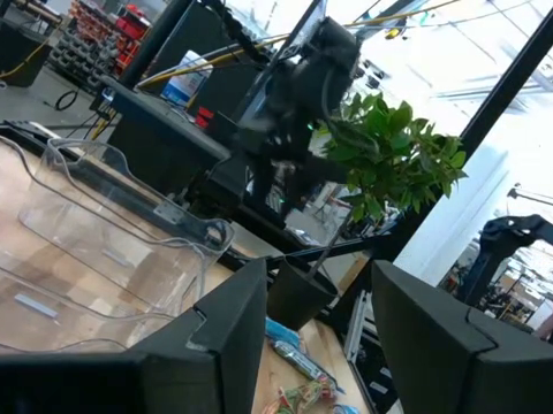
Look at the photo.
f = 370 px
which farther pixel (31, 253) or pixel (544, 102) ... Pixel (544, 102)
camera depth of pixel (159, 278) ... 42.3 centimetres
straight-line distance pixel (522, 277) to pixel (544, 102) ... 159.3 centimetres
pixel (159, 278)–pixel (31, 253) distance ... 12.7 centimetres
Euclidean pixel (529, 107)–pixel (358, 365) ... 376.4 centimetres
pixel (522, 277) z-depth ... 306.2 centimetres
pixel (47, 227) depth from viewpoint ... 37.9 centimetres
depth excess of pixel (529, 107) over pixel (358, 365) ... 281.8 centimetres
